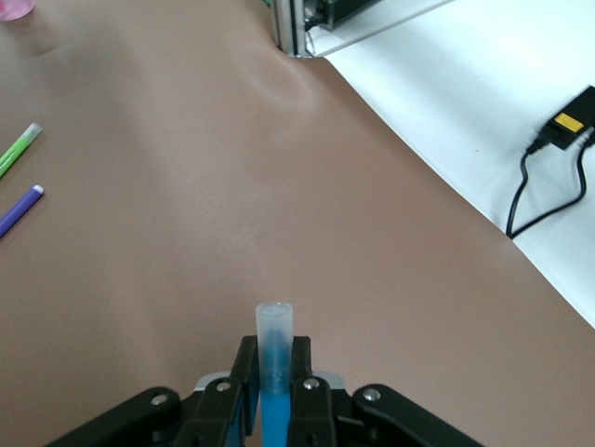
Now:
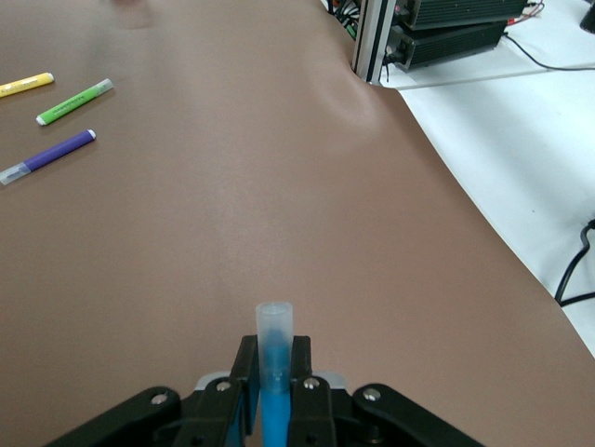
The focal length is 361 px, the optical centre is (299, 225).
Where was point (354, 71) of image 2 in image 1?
[279, 47]
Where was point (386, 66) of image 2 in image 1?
[309, 31]
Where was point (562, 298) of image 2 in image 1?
[513, 229]
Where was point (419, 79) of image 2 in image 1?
[346, 36]
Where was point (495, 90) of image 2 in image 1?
[422, 28]
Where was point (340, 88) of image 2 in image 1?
[270, 68]
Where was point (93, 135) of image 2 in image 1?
[40, 190]
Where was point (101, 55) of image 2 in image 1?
[16, 96]
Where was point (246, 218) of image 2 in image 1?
[215, 234]
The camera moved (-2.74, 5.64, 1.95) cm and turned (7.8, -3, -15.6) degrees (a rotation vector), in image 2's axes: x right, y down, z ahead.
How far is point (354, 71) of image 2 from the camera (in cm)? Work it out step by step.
In image 1: (279, 47)
Lens distortion: small
Corrected for the turn = (279, 47) rotated by (-7.8, 3, 15.6) degrees = (338, 107)
Disparity in y = 107 - 71 = 36 px
Pixels from centre = 107 - 225 = -118 px
Depth = (focal length * move down - pixels from centre * move ahead) / disparity = (361 * 5.64 - (-118) * 1.95) / 36 = (2036.04 - (-230.1)) / 36 = 2266.14 / 36 = 62.9 cm
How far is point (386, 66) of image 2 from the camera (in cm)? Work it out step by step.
In image 1: (309, 31)
Lens distortion: small
Corrected for the turn = (309, 31) rotated by (-7.8, 3, 15.6) degrees = (369, 100)
Disparity in y = 100 - 66 = 34 px
Pixels from centre = 100 - 225 = -125 px
Depth = (focal length * move down - pixels from centre * move ahead) / disparity = (361 * 5.64 - (-125) * 1.95) / 34 = (2036.04 - (-243.75)) / 34 = 2279.79 / 34 = 67.1 cm
